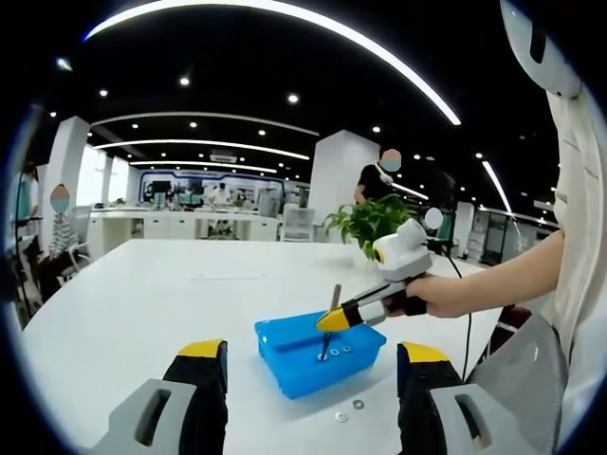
> Do you think pixel (268, 209) or pixel (413, 324) is closer to the camera?
pixel (413, 324)
> How much distance separates the camera from pixel (335, 305)?
10.8 in
> Now find how far pixel (152, 245) is from pixel (268, 209).
109.9 in
> Please tell me the depth of pixel (152, 245) as seen from the camera.
28.3 in
> Please determine whether pixel (412, 315) is closer to the camera than pixel (375, 147).
yes
> how far between pixel (412, 315) and pixel (413, 324)
7.4 in
